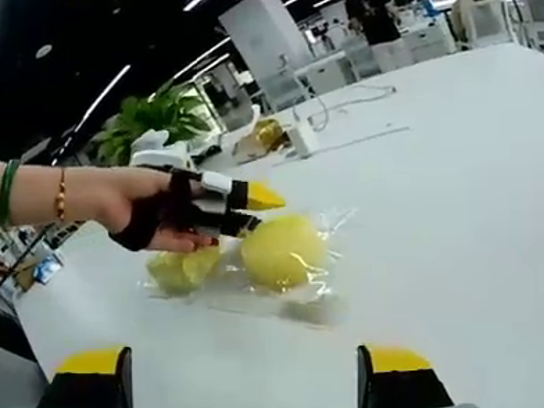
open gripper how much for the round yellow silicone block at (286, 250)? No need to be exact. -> 8 cm
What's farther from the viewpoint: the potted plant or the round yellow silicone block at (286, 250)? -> the potted plant
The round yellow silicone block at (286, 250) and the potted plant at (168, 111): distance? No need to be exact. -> 72 cm
